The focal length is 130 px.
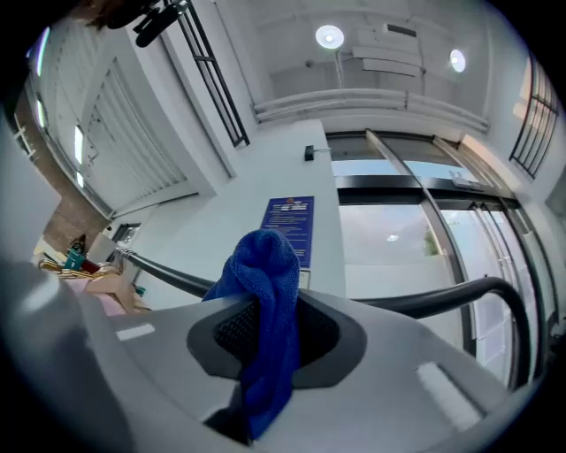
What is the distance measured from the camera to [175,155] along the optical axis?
0.884m

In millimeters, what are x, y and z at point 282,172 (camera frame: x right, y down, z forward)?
(-3, -445, 1072)

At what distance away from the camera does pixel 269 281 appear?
0.084 m

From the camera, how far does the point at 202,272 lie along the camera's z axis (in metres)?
0.661

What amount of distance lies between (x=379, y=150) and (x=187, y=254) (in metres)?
2.713

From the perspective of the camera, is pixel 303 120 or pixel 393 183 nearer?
pixel 393 183

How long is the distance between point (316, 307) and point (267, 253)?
0.153 ft

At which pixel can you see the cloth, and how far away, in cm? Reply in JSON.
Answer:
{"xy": [263, 327], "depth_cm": 7.7}

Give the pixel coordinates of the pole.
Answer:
(442,299)

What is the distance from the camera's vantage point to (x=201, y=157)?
96.1 cm

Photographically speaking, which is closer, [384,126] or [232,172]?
[232,172]

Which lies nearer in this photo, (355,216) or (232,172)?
(355,216)

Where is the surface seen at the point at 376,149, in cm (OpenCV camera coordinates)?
(156.2, -126.3, 179.6)

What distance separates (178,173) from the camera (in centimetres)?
136.2

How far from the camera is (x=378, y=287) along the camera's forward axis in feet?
2.161

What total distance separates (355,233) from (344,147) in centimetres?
213.1

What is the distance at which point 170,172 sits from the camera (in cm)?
134.0

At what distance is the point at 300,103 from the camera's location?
6.656ft

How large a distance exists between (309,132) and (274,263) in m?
2.058
